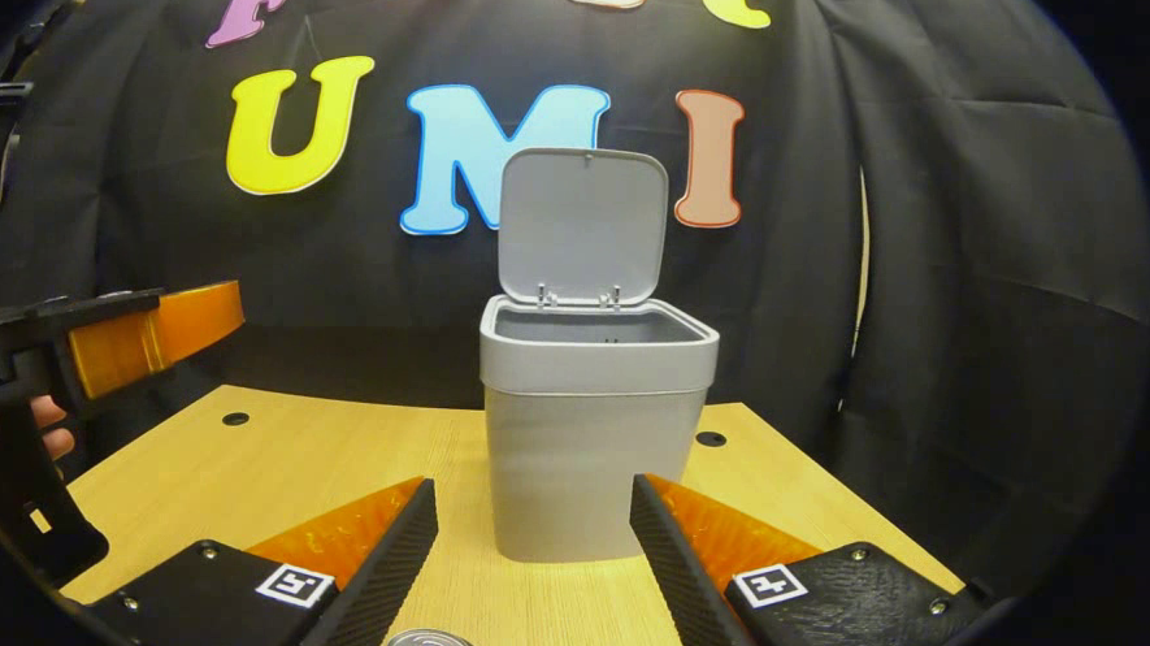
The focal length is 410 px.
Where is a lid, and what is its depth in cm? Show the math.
Position in the image: (581, 199)
Opposite edges: (500, 222), (664, 231)
Apparent span = sqrt((664 - 500)**2 + (231 - 222)**2) = 164 px
Physical span ~ 18.9 cm
Depth = focal length * physical span / apparent span = 410 * 18.9 / 164 = 47.2 cm
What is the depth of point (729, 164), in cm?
66.6
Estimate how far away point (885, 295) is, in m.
0.59
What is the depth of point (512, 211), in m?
0.44
